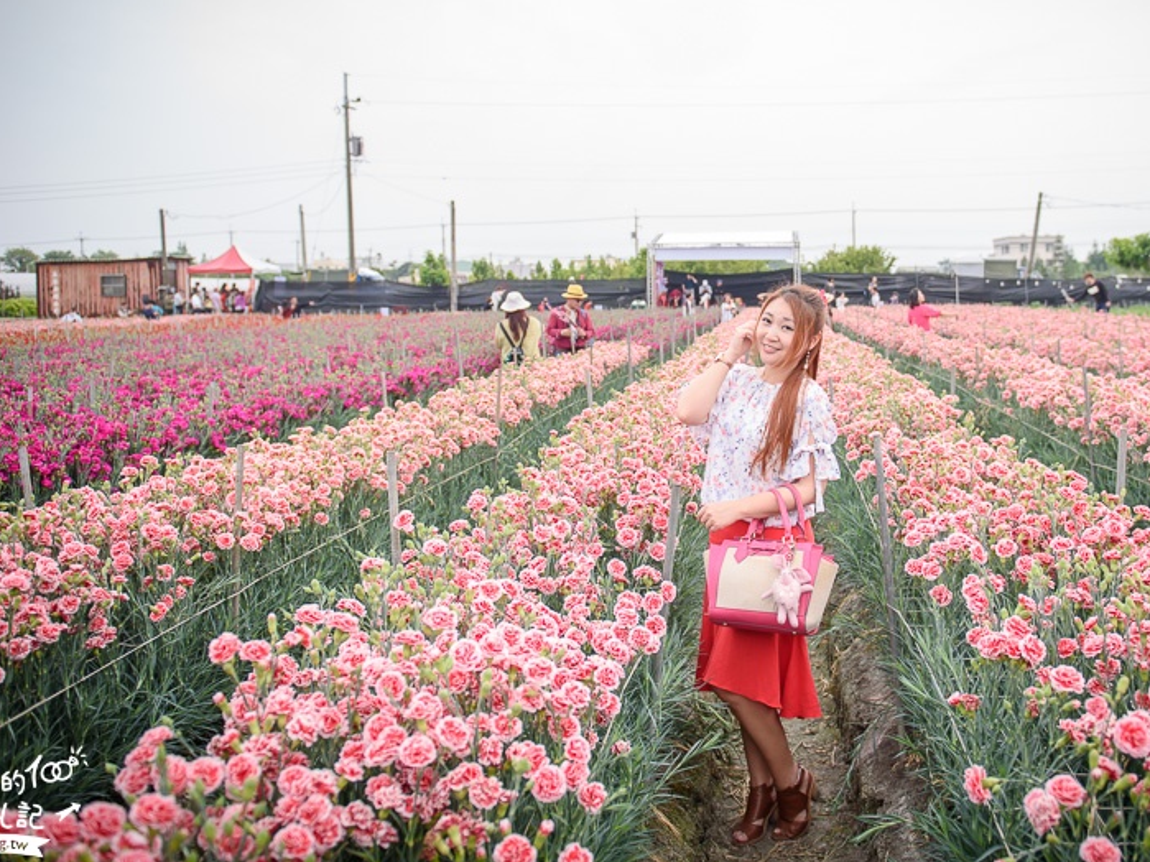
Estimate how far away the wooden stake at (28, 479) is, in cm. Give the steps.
Edge pixels: (21, 442), (30, 508)
Real span ≈ 28.3 cm
Apparent span = √((30 - 21)² + (508 - 442)²) = 67 px
Focal length ≈ 790 px
Depth = focal length × real span / apparent span = 790 × 28.3 / 67 = 333.7 cm
